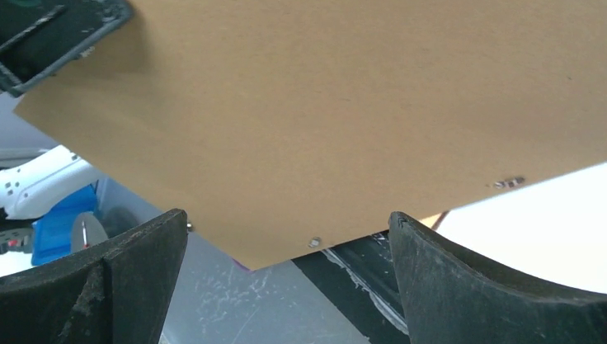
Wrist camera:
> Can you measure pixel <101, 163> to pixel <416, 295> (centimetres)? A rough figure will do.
Estimated: 31 centimetres.
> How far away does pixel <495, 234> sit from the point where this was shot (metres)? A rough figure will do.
The depth is 0.33 metres.
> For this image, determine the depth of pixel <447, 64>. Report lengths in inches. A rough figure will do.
Roughly 9 inches from the viewpoint.
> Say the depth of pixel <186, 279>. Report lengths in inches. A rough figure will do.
It's roughly 25 inches from the lens.
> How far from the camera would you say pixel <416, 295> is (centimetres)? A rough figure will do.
That's 11 centimetres.
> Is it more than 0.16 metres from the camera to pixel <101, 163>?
yep
